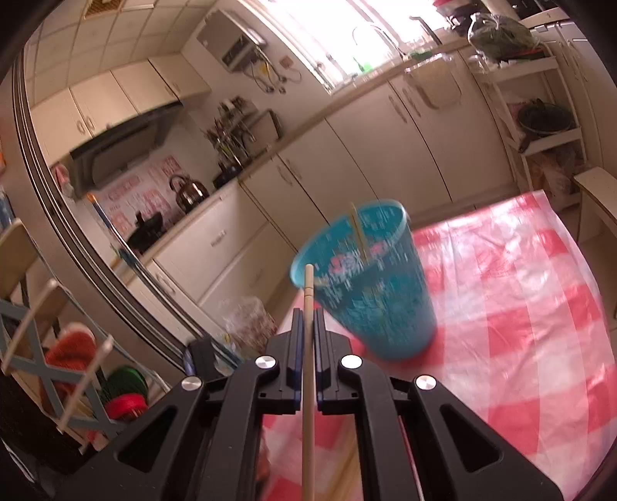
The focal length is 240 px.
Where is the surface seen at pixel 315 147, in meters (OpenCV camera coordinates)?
(0.038, -0.571, 1.134)

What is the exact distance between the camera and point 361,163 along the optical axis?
1.092 metres

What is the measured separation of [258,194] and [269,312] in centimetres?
76.6

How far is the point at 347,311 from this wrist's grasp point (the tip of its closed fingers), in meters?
0.087

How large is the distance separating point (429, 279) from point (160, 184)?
193.7 cm

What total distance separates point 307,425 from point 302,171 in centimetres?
129.4

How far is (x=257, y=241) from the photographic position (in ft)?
4.916

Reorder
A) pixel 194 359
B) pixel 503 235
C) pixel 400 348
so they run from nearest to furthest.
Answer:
pixel 194 359 → pixel 400 348 → pixel 503 235

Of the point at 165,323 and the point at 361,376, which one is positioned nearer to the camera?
the point at 361,376

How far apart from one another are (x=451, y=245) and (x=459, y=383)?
23.1 cm

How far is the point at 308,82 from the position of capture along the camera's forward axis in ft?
4.369

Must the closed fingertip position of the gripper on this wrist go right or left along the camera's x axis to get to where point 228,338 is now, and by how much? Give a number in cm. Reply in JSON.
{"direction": "left", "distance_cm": 35.7}

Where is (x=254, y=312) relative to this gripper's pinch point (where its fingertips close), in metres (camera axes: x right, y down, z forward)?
(-0.238, 0.205, 0.883)

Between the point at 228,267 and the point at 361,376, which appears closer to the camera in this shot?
the point at 361,376

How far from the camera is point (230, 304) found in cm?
113.3

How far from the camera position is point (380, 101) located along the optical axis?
84.4 cm

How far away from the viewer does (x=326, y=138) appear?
1.077 metres

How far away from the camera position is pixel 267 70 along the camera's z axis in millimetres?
1326

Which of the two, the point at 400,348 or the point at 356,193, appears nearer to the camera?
the point at 400,348

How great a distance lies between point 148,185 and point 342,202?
146.5 cm

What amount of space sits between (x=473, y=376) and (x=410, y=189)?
106.7 centimetres

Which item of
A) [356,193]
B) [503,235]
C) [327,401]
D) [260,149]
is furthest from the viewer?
[260,149]

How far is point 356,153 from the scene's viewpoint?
1067mm

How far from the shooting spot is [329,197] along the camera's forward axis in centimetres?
131.0

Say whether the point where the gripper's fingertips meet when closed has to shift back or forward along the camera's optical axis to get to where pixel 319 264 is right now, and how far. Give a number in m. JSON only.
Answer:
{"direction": "forward", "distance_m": 0.147}

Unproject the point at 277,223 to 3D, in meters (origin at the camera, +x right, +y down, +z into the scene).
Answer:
(-0.214, -0.239, 1.611)

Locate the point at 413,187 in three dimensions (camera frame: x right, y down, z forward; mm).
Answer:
(523, -352, 1056)
